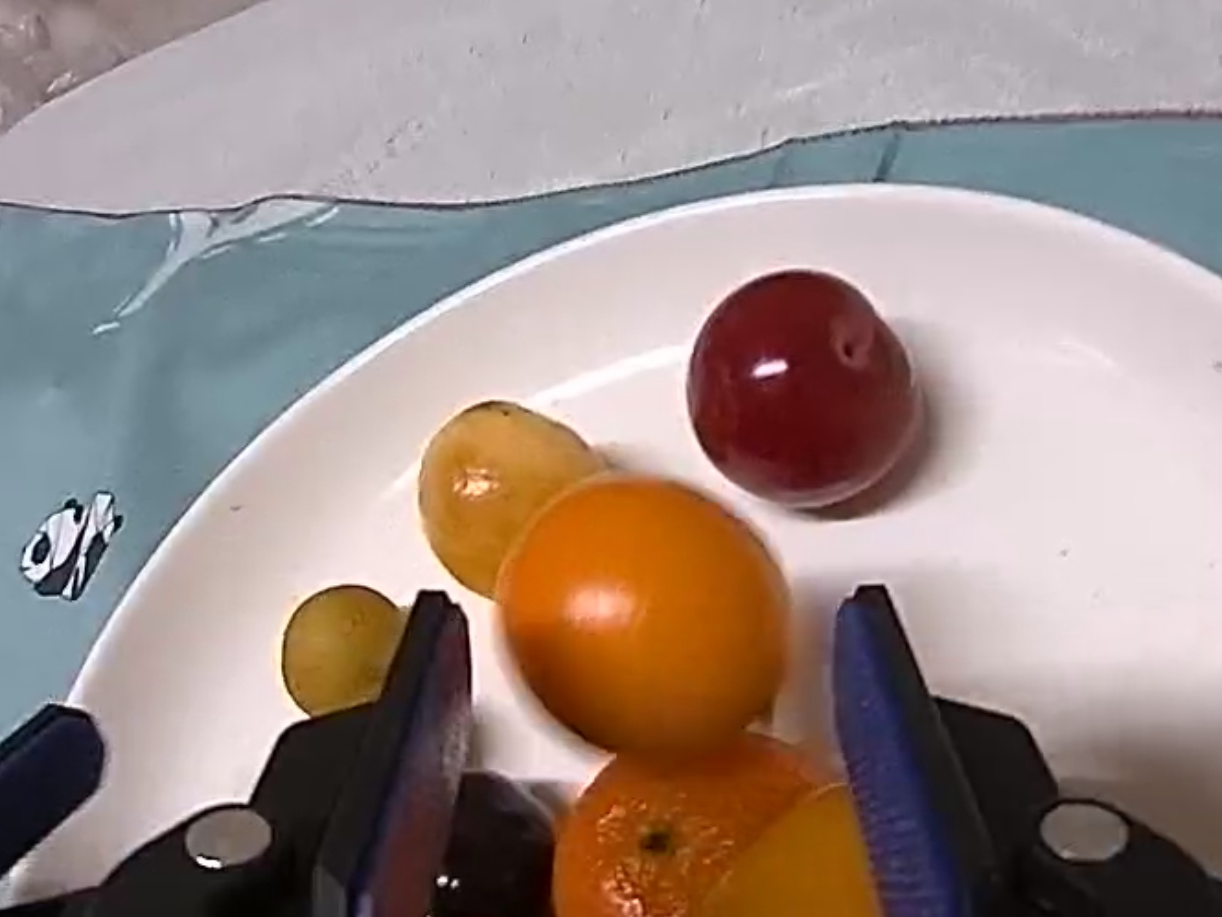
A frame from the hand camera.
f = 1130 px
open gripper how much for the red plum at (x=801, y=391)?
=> 0.04 m
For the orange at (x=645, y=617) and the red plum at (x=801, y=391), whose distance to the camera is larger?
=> The red plum
